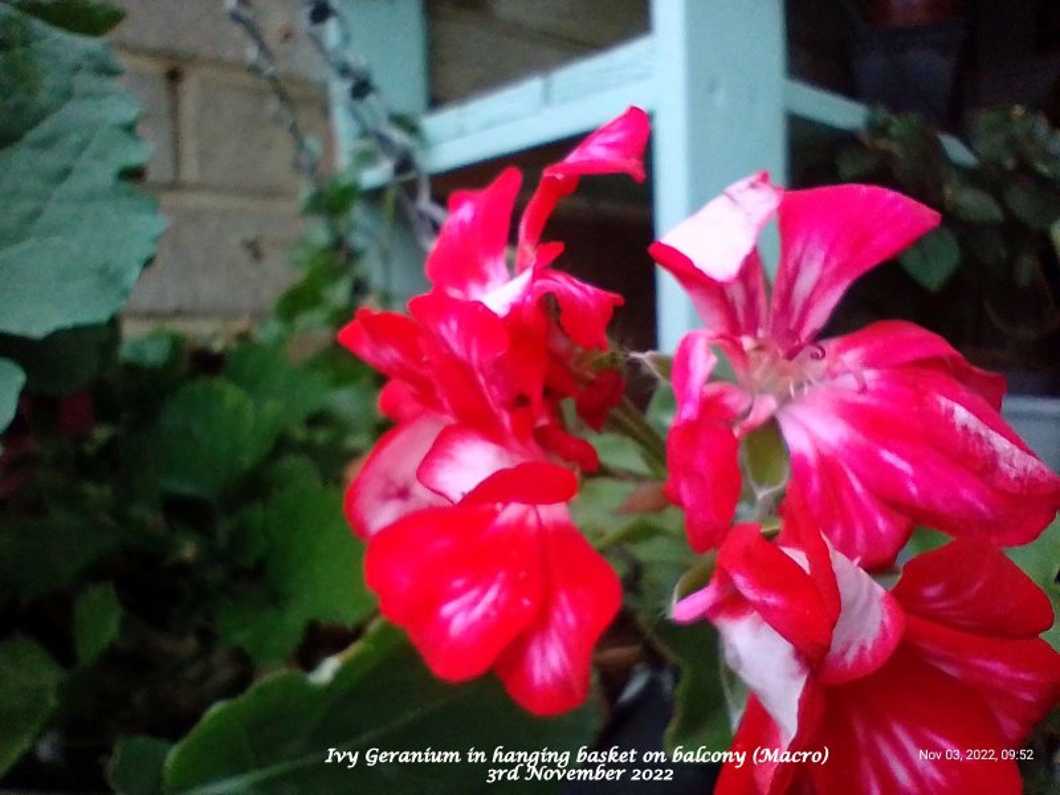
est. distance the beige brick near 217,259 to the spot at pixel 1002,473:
58.5 cm
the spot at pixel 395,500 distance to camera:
39.9 cm
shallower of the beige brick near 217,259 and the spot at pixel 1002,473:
the spot at pixel 1002,473
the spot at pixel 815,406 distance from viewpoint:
34.2 cm
